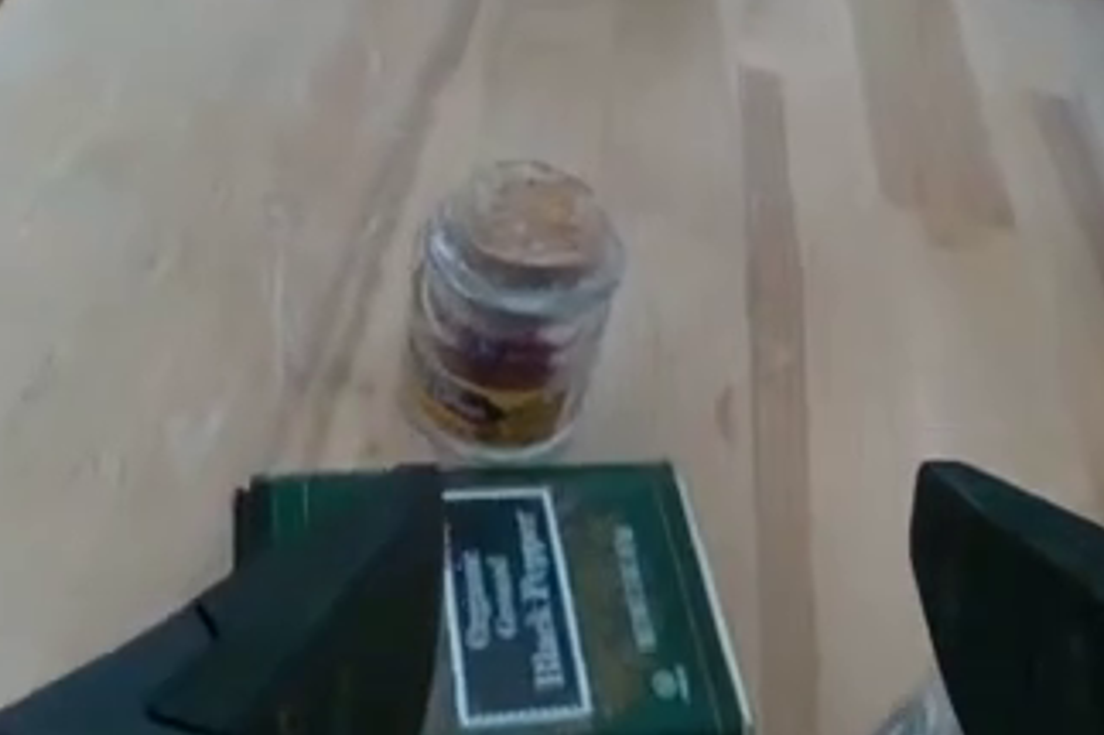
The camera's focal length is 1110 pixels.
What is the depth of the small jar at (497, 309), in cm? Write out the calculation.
True size ≈ 3.8 cm
Endpoints: (416, 285), (600, 339)
Size in the image = √((600 − 416)² + (339 − 285)²) = 192 px
Distance from the camera = focal length × true size / size in the image = 1110 × 3.8 / 192 = 22.0 cm
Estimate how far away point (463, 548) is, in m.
0.19
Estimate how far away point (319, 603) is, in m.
0.07
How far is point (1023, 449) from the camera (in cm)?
27.5
